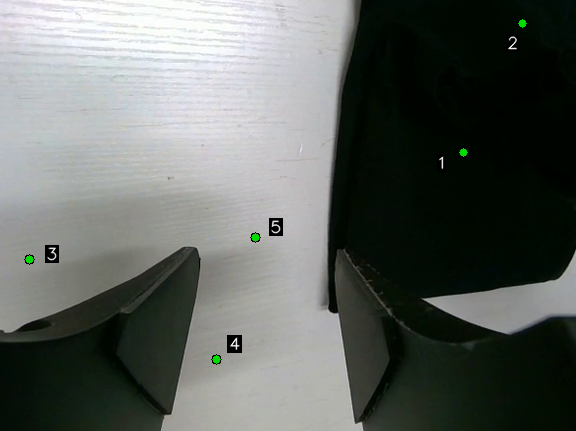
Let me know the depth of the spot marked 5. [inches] 9.3 inches
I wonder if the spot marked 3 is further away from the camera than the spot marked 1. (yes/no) no
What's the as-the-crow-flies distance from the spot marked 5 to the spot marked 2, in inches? 9.6 inches
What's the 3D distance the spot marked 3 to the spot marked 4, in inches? 4.8 inches
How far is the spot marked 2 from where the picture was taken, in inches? 10.8 inches
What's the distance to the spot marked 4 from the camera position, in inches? 9.6 inches
